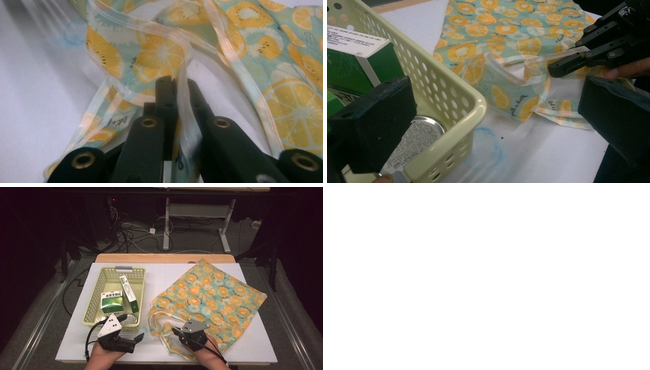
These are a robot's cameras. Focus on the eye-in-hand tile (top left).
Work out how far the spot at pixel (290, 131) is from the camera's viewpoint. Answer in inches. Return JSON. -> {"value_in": 4.2}
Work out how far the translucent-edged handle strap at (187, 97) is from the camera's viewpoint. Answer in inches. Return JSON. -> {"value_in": 3.4}
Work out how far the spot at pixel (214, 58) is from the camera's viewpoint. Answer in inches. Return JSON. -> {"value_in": 6.5}
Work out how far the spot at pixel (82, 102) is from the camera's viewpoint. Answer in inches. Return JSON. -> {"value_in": 5.7}
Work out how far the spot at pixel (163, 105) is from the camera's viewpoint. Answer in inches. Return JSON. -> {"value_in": 3.2}
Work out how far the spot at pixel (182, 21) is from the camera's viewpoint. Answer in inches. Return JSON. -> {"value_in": 6.4}
